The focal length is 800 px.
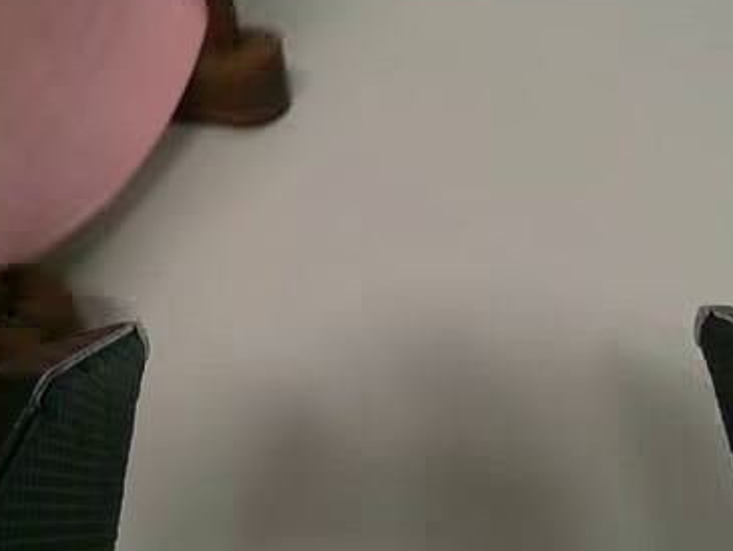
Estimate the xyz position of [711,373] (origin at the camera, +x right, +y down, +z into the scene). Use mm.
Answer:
(43, 12, 100)

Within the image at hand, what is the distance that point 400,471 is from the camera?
0.452ft

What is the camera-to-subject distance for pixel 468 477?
0.446ft

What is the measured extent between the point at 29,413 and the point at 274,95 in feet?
0.50

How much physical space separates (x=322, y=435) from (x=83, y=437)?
6.8cm

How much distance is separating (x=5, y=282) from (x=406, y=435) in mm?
78

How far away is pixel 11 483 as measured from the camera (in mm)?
63

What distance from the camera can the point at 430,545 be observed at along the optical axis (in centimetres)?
12.9

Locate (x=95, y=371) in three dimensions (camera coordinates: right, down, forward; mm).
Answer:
(-29, 10, 85)

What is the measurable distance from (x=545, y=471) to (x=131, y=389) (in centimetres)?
7.3

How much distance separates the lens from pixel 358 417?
145mm

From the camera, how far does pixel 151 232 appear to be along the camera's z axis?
187 mm

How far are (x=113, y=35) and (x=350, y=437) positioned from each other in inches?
3.70

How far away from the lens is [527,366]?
0.485ft

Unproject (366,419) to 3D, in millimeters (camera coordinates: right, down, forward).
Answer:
(0, 26, 145)

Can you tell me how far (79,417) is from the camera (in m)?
0.08

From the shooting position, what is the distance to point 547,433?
0.14 m

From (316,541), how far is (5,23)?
10.2 cm
